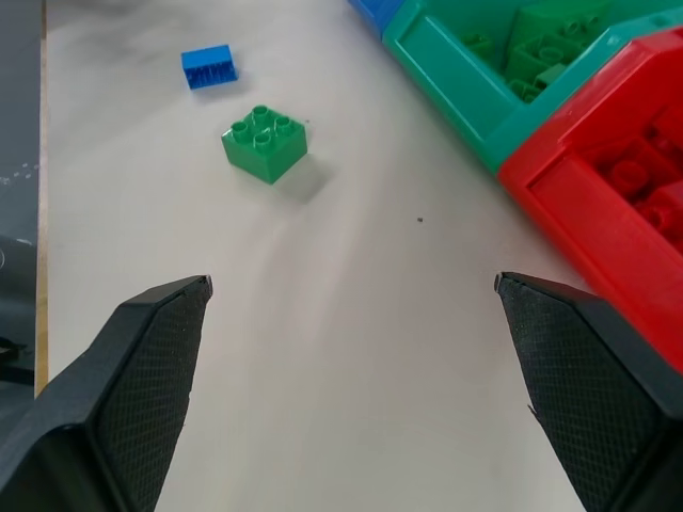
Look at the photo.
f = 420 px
nearer item, the green block seen at <264, 143> vs the blue brick seen at <207, 66> ... green block
